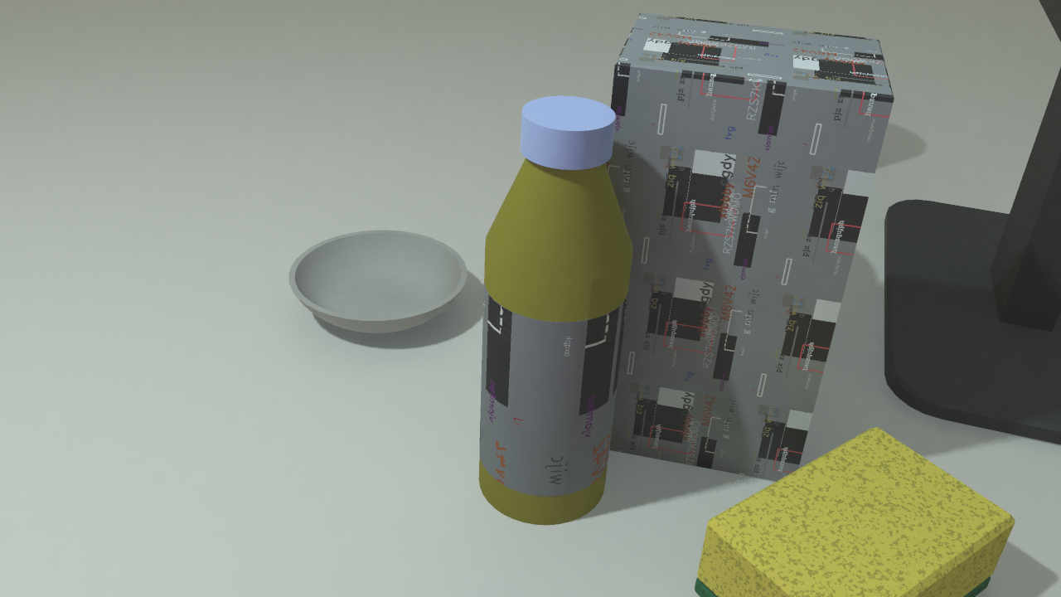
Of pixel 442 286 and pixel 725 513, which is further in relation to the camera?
pixel 442 286

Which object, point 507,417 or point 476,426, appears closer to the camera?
point 507,417

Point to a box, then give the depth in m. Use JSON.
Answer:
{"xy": [737, 230], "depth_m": 0.346}

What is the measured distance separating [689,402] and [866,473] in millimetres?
72

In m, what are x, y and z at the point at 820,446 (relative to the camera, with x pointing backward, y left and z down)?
(-0.421, -0.125, 0.064)

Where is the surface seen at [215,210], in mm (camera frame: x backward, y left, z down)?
(-577, 186, -52)

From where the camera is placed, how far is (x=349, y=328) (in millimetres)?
460

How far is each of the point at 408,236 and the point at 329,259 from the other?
43 millimetres

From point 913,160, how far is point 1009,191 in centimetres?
6.7

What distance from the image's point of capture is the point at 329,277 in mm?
503

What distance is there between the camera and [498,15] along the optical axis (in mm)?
941

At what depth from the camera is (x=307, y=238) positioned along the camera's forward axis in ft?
1.816

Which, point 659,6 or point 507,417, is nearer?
point 507,417

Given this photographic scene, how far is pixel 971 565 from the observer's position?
0.331 m

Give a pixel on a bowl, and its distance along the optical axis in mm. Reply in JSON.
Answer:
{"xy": [378, 279], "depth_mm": 512}

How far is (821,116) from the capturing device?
319 mm

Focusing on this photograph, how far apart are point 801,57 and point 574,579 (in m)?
0.201

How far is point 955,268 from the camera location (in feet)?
1.772

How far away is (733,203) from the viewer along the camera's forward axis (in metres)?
0.341
